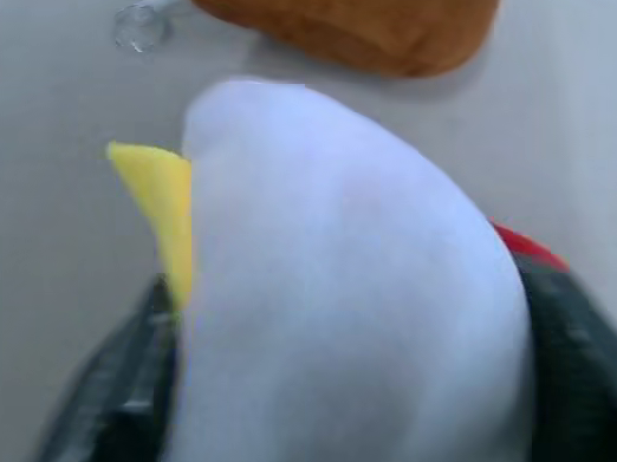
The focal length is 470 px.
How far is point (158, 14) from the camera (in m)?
0.148
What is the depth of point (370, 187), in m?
0.071
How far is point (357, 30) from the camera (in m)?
0.135
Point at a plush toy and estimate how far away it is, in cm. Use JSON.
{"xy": [356, 334], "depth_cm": 6.0}
